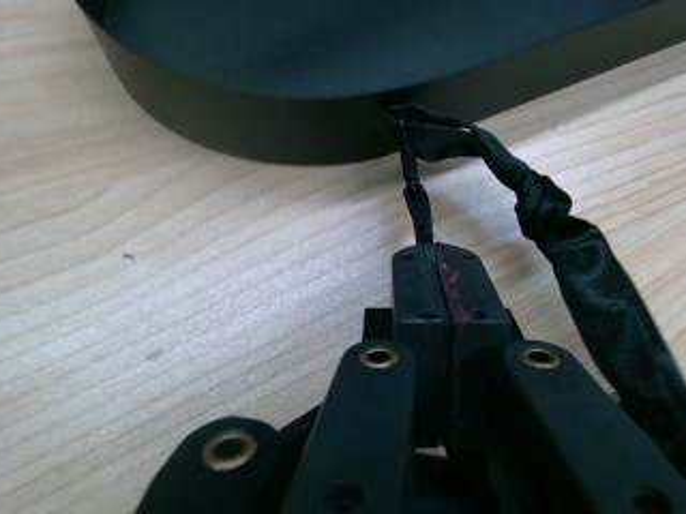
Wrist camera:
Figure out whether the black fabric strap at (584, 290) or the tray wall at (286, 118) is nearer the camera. The black fabric strap.
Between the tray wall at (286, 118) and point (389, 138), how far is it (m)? 0.033 metres.
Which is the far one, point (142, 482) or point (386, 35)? Point (386, 35).
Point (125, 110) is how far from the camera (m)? 0.160 metres.
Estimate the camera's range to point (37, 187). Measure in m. 0.146 metres.
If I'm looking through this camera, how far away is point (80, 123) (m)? 0.158 metres.
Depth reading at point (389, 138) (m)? 0.144 metres.
